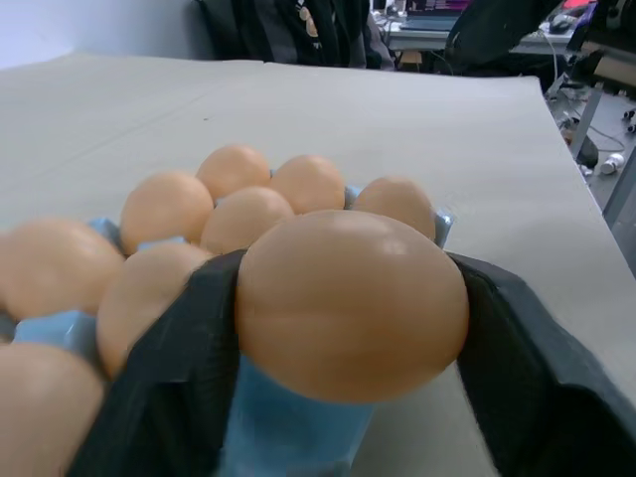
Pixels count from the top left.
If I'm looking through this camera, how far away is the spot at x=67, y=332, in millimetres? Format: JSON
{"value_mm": 110}
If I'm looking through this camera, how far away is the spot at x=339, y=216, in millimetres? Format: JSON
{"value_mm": 83}
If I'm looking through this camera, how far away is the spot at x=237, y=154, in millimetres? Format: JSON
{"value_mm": 188}
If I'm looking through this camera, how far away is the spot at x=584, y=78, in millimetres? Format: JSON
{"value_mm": 187}
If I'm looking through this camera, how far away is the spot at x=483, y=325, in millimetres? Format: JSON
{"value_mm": 75}
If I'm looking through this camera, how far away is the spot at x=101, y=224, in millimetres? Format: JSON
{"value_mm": 162}
